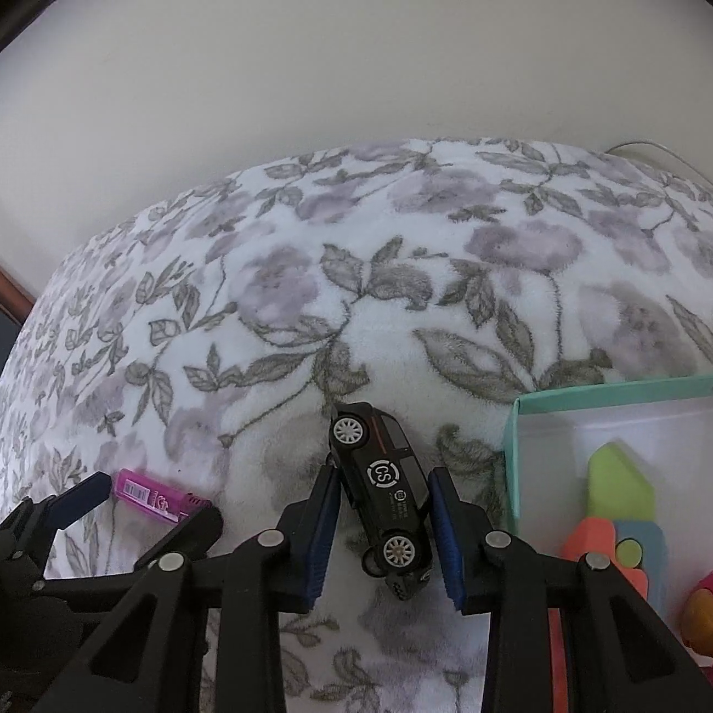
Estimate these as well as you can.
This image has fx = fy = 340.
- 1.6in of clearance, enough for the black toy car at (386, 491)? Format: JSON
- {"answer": true}
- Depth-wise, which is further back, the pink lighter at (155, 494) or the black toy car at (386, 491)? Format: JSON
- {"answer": "pink lighter"}
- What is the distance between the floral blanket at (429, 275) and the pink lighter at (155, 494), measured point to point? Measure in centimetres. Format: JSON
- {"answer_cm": 18.5}
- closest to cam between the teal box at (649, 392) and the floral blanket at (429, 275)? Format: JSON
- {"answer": "teal box"}
